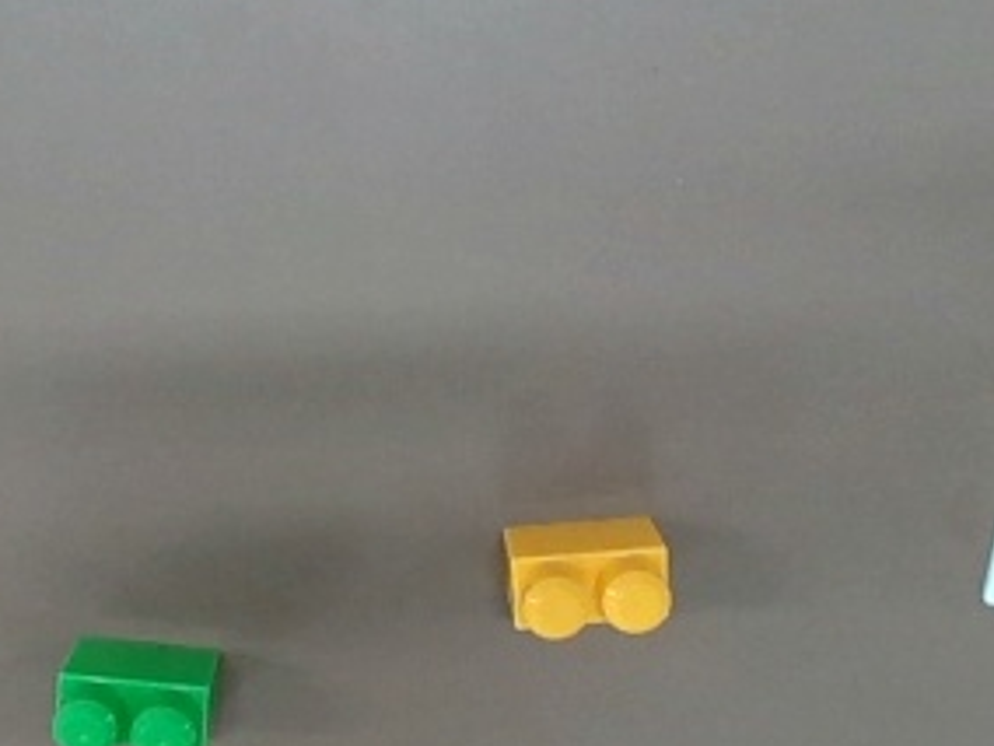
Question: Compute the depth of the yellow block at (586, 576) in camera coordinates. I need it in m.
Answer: 0.538

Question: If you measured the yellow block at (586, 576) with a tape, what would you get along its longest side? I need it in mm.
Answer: 65

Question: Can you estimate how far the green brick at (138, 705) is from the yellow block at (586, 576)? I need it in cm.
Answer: 18.8

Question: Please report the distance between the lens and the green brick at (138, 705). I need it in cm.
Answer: 55.2

